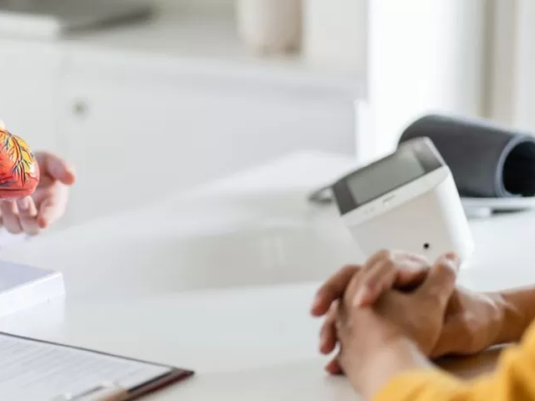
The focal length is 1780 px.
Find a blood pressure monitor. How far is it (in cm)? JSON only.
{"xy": [405, 205], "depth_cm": 176.1}
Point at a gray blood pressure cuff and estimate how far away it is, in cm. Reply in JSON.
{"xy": [486, 156], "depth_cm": 195.6}
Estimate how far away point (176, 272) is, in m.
1.784
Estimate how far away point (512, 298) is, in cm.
158.0
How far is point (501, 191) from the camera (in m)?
1.954
